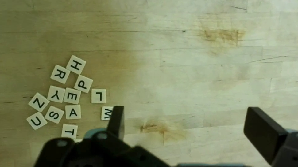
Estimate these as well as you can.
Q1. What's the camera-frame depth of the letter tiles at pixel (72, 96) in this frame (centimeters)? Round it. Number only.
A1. 28

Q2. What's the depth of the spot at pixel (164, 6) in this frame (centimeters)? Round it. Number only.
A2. 29

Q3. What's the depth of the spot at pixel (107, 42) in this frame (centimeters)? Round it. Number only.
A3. 28

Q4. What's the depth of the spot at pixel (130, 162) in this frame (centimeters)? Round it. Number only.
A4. 9

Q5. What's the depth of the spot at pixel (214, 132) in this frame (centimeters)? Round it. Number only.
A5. 34

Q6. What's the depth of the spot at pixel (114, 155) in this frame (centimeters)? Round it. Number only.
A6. 9

